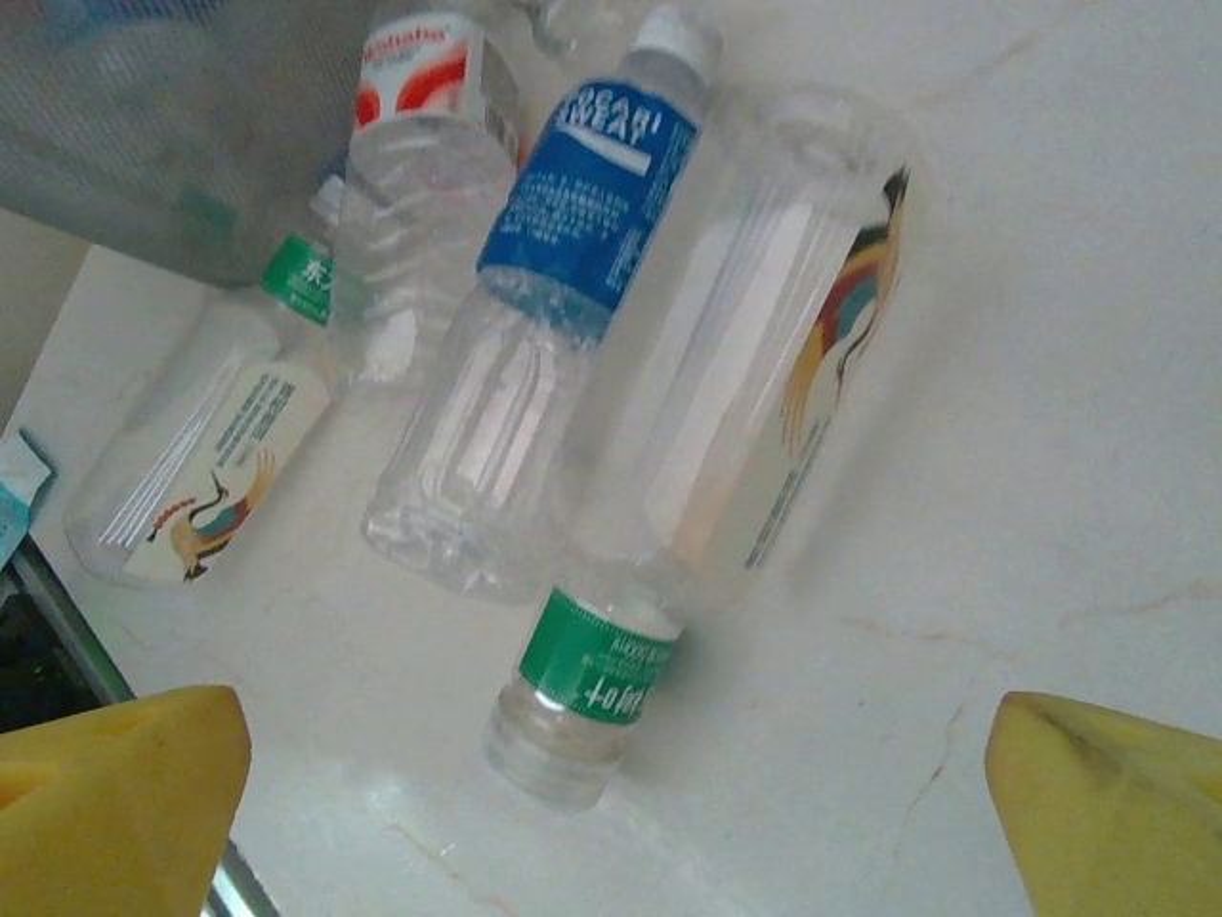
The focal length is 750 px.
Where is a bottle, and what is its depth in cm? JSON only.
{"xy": [455, 514], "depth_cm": 22.5}
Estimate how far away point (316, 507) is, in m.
0.351
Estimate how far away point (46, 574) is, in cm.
49.2
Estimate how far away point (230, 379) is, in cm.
32.3
